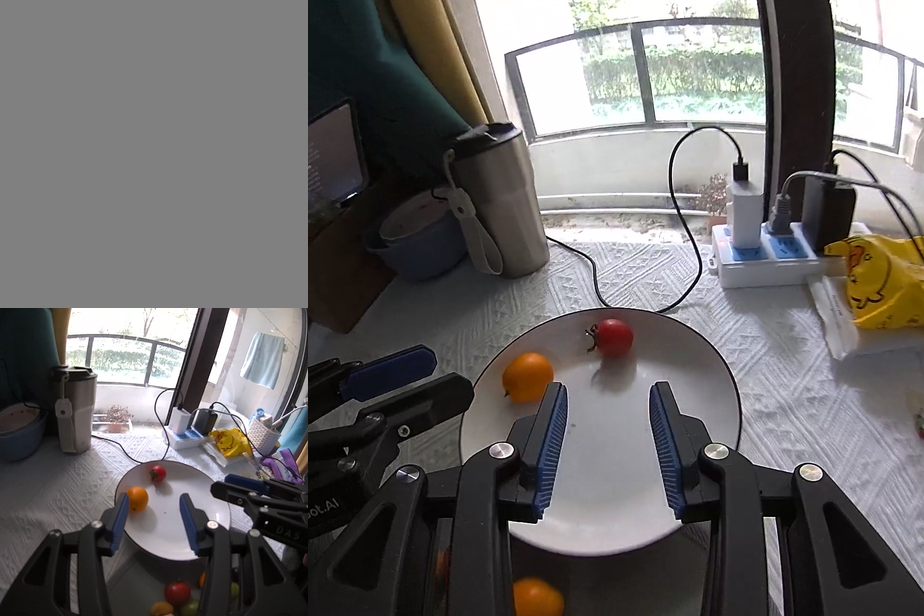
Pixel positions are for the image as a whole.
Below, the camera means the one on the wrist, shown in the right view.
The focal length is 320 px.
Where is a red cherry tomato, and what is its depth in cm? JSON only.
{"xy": [613, 336], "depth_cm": 22.5}
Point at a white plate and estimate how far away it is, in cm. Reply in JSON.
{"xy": [611, 460], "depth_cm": 18.1}
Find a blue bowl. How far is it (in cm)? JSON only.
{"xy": [419, 242], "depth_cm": 31.0}
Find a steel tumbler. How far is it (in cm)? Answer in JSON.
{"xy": [503, 200], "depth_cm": 28.0}
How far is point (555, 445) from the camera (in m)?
0.089
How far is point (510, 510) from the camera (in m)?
0.063
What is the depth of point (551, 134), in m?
1.744
